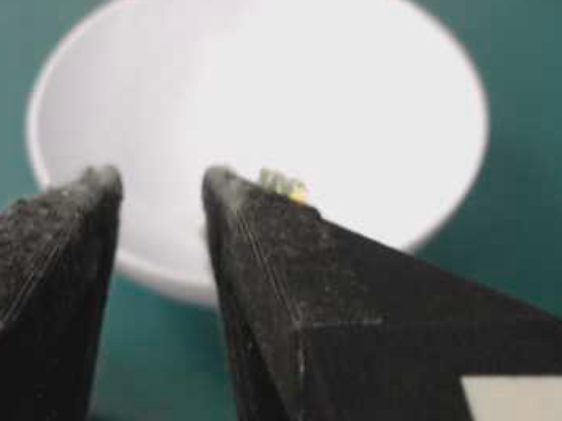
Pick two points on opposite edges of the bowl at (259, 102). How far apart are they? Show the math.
True size ~ 15.0 cm
Edges: (38, 182), (472, 63)
Size in pixels = sqrt((472 - 38)**2 + (182 - 63)**2) = 450 px
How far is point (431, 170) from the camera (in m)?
0.352
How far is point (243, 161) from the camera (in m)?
0.400
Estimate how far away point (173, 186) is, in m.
0.390
